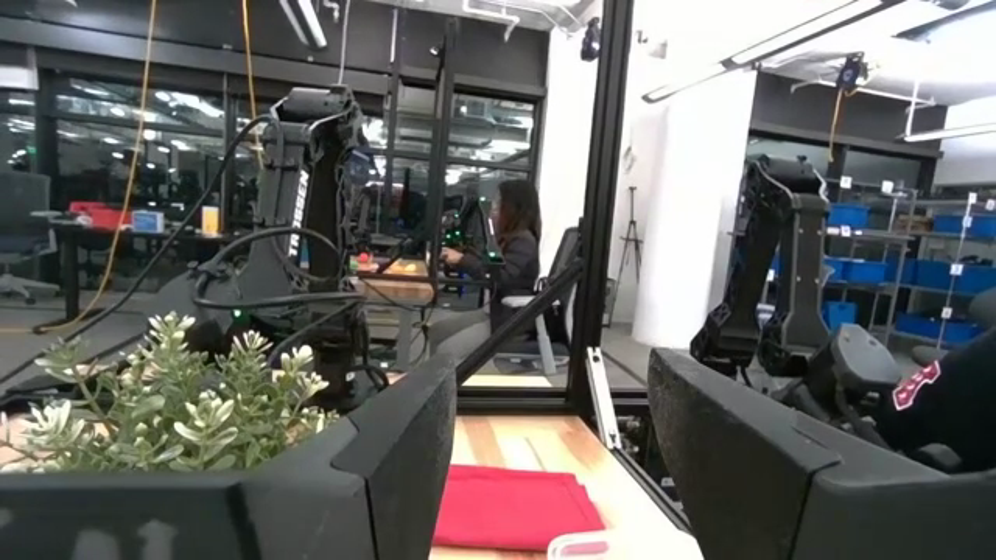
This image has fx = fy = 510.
the plant near column 195, row 413 depth estimate:
0.16 metres
TCP lateral offset to the plant near column 195, row 413:
Left 0.11 metres
Wrist image vertical direction from the tool axis for the plant near column 195, row 413:
Down
